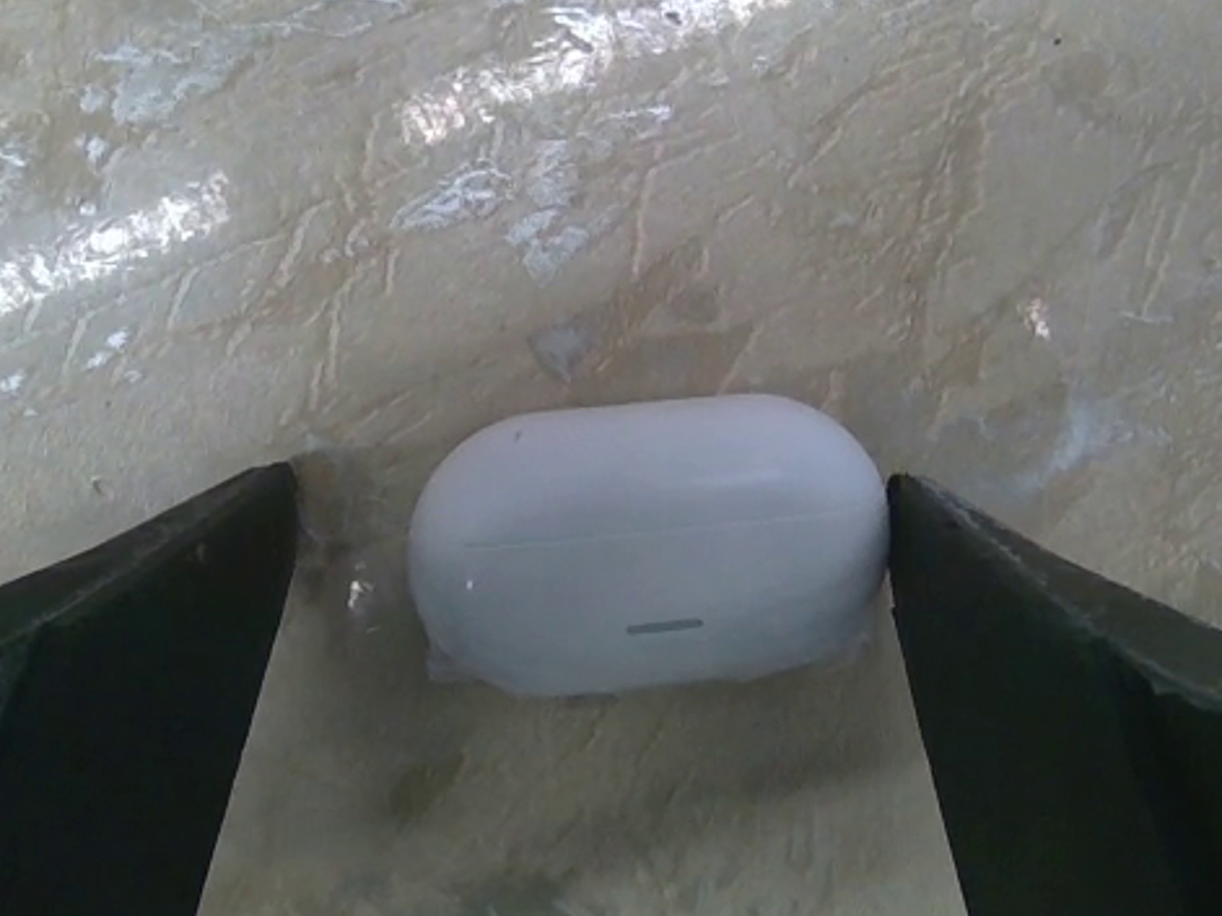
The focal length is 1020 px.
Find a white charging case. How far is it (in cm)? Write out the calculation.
Location: (621, 548)
Opposite edges: (412, 567), (885, 525)
Size in the image = √((885 − 412)² + (567 − 525)²) = 475 px
Actual size ≈ 6.4 cm
Depth = focal length × actual size ÷ size in the image = 1020 × 6.4 ÷ 475 = 13.7 cm
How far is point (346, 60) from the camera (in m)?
0.147
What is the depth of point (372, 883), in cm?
15.8
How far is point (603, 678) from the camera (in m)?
0.136
